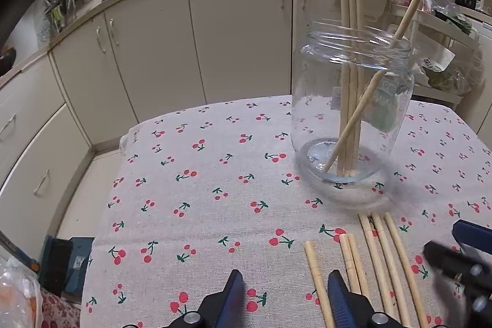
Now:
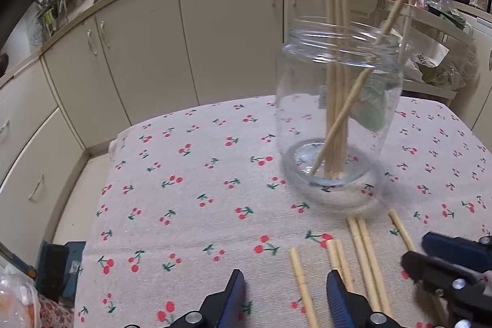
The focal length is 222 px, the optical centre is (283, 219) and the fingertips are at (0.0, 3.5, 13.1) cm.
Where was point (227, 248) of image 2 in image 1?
[242, 240]
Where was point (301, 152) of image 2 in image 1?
[314, 150]
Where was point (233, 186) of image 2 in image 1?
[248, 181]
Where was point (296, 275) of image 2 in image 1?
[310, 267]
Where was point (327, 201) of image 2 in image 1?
[340, 197]
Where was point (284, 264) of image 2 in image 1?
[299, 256]
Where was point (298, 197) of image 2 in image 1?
[312, 193]
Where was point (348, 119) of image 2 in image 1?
[361, 119]
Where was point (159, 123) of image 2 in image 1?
[172, 119]
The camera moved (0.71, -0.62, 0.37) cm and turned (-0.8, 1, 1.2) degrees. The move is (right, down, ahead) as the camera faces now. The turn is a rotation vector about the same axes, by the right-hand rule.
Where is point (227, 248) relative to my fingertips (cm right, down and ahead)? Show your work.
Match in image 1: (242, 240)
Lens distortion: too large to triangulate
Estimated depth ~ 13.9 cm
Right of the camera = (x - centre x) * depth / focal length = (227 - 283) * 13.9 / 222 = -3.5 cm
Down from the camera = (y - centre y) * depth / focal length = (248 - 219) * 13.9 / 222 = 1.8 cm
Offset = (right, down, depth) - fingertips = (-3.5, 1.8, 13.9) - (0.0, 3.5, 13.1) = (-3.5, -1.7, 0.8) cm
Between the fingers? maybe
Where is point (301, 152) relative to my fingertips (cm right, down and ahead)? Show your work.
Match in image 1: (314, 150)
Lens distortion: small
Corrected for the turn = (314, 150) rotated by (0.8, -1, -1.2) degrees = (309, 146)
Shift in x = 309 - 301 = 8 px, too small to triangulate
Estimated depth ~ 16.2 cm
Right of the camera ~ 1.3 cm
Down from the camera ~ -5.1 cm
Offset = (right, down, depth) - fingertips = (1.3, -5.1, 16.2) - (0.0, 3.5, 13.1) = (1.3, -8.6, 3.1) cm
Between the fingers? no
